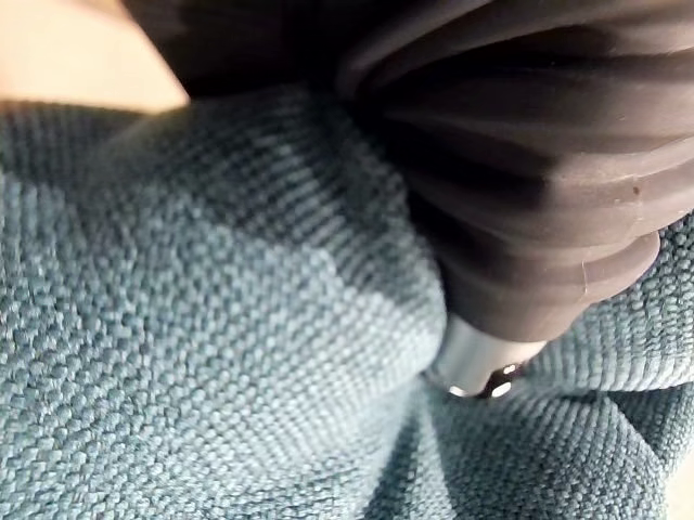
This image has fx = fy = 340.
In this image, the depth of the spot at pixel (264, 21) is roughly 74 mm.
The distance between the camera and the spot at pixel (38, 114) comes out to 68 mm.
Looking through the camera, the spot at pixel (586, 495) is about 73 mm away.
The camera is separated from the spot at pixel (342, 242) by 65 mm.
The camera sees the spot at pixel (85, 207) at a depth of 63 mm.
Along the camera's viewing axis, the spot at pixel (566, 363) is 78 mm out.
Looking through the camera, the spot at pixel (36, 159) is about 64 mm away.
